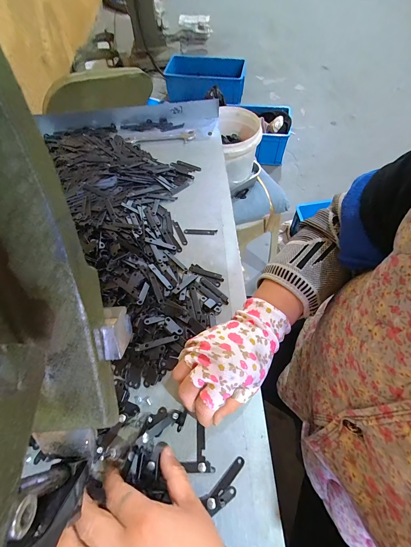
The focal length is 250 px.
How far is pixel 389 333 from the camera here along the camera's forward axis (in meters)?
0.205

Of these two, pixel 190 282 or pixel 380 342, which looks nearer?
pixel 380 342

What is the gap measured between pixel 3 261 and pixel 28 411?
5.7cm

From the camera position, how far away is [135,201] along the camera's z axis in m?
0.436

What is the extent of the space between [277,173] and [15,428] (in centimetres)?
175.0

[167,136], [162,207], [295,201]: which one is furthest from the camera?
[295,201]

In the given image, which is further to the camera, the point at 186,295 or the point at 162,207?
the point at 162,207

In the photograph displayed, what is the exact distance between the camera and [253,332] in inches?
10.86

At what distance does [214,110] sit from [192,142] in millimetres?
94

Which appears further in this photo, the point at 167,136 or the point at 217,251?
the point at 167,136

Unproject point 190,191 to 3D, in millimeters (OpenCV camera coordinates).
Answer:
(-28, -148, 456)

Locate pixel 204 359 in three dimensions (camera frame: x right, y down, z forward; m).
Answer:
(-0.001, 0.087, 0.255)

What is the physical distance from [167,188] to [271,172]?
4.413ft

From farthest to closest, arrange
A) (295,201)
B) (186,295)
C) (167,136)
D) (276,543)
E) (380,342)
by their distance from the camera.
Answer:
1. (295,201)
2. (167,136)
3. (186,295)
4. (276,543)
5. (380,342)

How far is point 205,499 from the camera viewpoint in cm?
24.8

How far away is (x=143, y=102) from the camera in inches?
55.59

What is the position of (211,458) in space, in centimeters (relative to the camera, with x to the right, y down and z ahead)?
(0.7, 19.6, 26.7)

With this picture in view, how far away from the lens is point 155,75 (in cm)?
230.0

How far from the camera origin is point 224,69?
1.861m

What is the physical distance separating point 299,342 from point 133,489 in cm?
31.7

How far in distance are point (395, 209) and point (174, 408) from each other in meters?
0.314

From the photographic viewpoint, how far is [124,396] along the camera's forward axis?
0.295 metres

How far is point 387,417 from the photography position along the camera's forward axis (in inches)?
7.91
